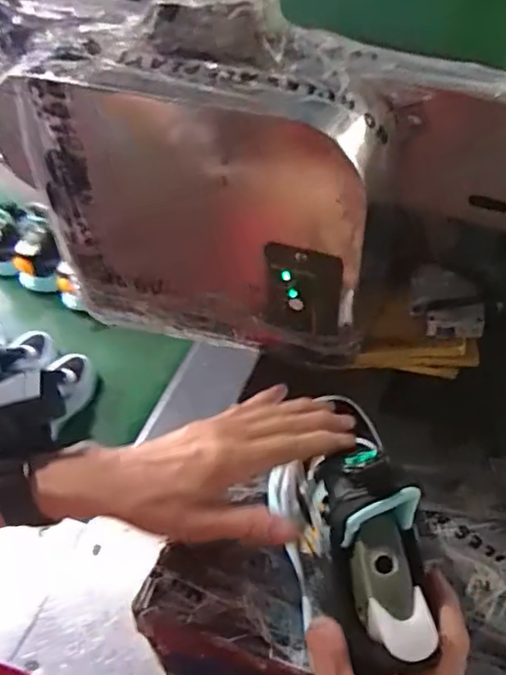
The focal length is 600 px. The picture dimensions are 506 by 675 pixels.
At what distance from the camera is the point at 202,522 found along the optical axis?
366mm

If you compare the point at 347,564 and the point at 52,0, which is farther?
the point at 52,0

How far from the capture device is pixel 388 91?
17.14 inches

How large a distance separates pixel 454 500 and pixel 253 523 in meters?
0.184

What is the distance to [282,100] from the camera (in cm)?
40.8

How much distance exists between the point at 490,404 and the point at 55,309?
901mm

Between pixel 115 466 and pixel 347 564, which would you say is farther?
pixel 115 466

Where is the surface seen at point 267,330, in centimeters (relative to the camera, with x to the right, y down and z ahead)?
(1.3, -0.1, 50.5)

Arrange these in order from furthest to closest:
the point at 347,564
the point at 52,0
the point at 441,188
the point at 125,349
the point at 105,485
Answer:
the point at 125,349 > the point at 52,0 > the point at 441,188 > the point at 105,485 > the point at 347,564

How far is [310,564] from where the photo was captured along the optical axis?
0.368m

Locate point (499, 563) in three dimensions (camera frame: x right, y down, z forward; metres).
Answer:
(0.184, 0.169, 0.416)

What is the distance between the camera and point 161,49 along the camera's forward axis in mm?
448

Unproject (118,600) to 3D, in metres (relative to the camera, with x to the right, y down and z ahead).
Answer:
(-0.191, 0.379, 0.817)

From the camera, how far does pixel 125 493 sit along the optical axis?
37.6 centimetres

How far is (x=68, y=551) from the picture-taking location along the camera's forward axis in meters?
0.878

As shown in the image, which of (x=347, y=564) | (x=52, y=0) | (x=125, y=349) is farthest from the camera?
(x=125, y=349)

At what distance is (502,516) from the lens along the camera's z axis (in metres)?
0.442

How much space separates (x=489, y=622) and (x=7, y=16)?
1.851 feet

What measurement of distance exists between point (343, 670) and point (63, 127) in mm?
400

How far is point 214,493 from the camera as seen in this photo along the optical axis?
0.371m

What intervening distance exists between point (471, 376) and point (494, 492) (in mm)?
223

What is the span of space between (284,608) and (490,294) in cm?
30.4
